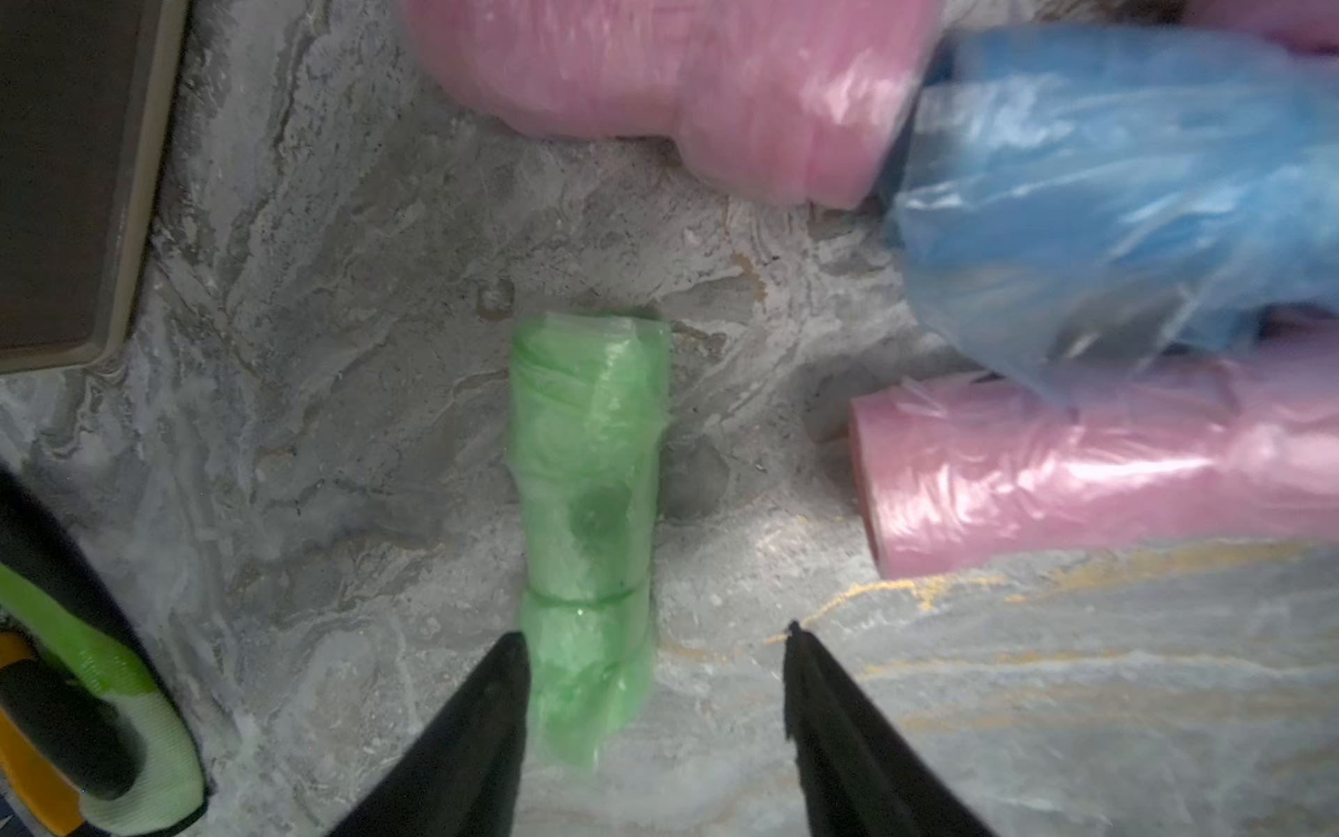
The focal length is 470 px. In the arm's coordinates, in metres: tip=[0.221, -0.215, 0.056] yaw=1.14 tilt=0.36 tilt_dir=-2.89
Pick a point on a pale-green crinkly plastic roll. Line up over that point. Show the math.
Pale-green crinkly plastic roll: pixel (588, 520)
Going straight down, the gripper lands at: (698, 537)
Offset right in the picture: about -0.022 m
Offset up in the picture: about 0.017 m
Picture right, in the arm's axes = (cos(yaw), sin(yaw)) = (cos(1.14), sin(1.14)) = (0.418, 0.909)
Picture up, in the arm's axes = (-sin(yaw), cos(yaw)) = (-0.909, 0.418)
Move = offset right * picture right + offset up * picture up = -0.022 * (0.418, 0.909) + 0.017 * (-0.909, 0.418) = (-0.025, -0.013) m
Target = tip + move = (0.221, -0.215) + (-0.025, -0.013) = (0.196, -0.228) m
Length of the move = sqrt((-0.025)^2 + (-0.013)^2) = 0.028 m
Lined up before the move (within 0.02 m)? 0.028 >= 0.02, so no
